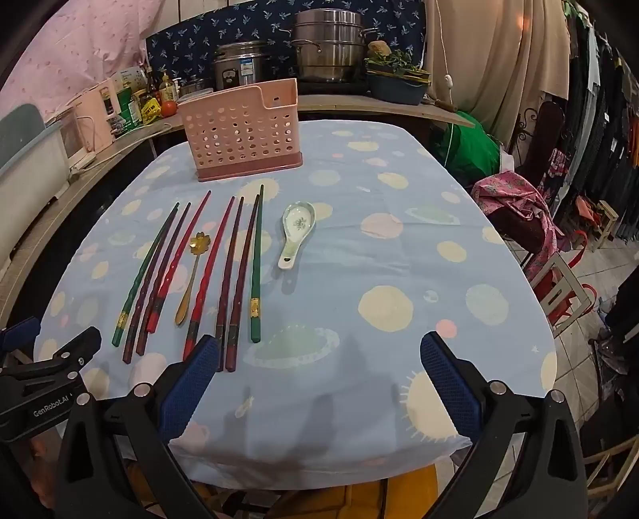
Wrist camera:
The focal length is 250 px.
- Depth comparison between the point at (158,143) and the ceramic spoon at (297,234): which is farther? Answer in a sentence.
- It would be the point at (158,143).
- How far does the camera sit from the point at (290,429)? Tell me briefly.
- Around 14.3 cm.
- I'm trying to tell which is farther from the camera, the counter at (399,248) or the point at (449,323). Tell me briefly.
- Farther: the counter at (399,248)
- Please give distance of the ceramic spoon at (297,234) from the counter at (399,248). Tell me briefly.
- Roughly 11.0 cm in a straight line.
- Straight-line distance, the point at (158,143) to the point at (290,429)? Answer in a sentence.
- They're about 94.6 cm apart.
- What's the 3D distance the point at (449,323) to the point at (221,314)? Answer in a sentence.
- I get 20.0 cm.
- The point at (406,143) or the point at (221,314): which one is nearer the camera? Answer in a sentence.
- It looks like the point at (221,314) is nearer.
